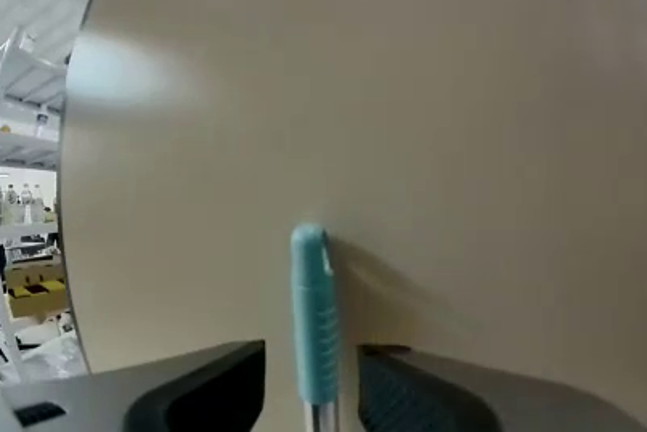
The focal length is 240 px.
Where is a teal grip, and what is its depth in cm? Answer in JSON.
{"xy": [315, 313], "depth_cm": 12.7}
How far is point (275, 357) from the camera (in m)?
0.15
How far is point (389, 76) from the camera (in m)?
0.13
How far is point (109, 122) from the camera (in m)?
0.17
